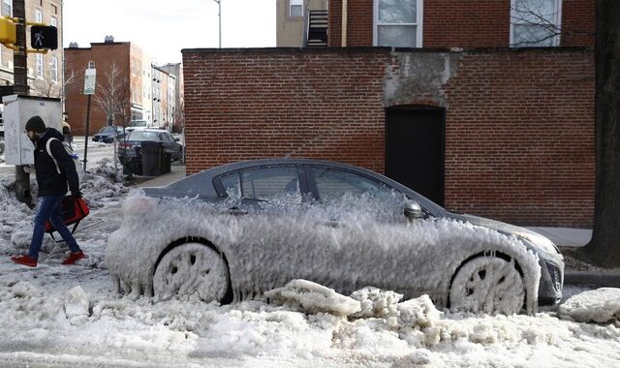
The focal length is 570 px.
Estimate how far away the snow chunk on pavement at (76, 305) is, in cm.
514.5
